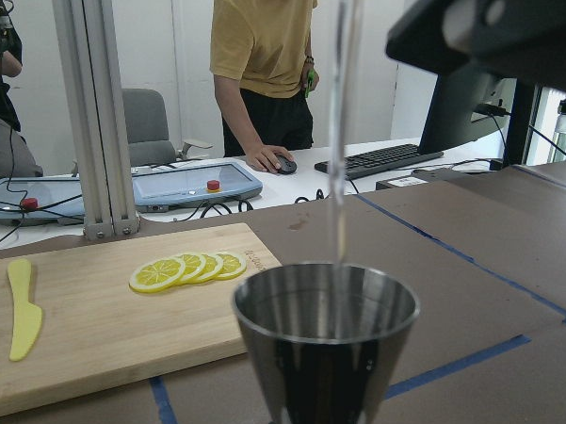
the jigger at column 325, row 347 depth from viewpoint: 0.10 m
point column 318, row 285 depth from viewpoint: 0.14 m
point column 110, row 306 depth from viewpoint: 0.42 m
point column 318, row 293 depth from viewpoint: 0.14 m
point column 424, row 313 depth from viewpoint: 0.44 m
point column 412, row 391 depth from viewpoint: 0.35 m
direct distance the jigger at column 325, row 347–point column 424, row 313: 0.38 m
